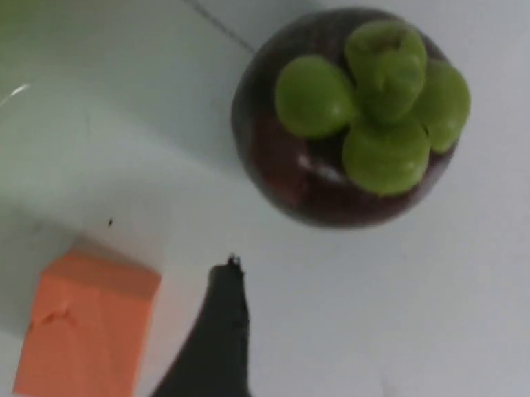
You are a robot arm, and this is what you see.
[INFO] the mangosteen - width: 62 mm
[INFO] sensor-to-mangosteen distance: 159 mm
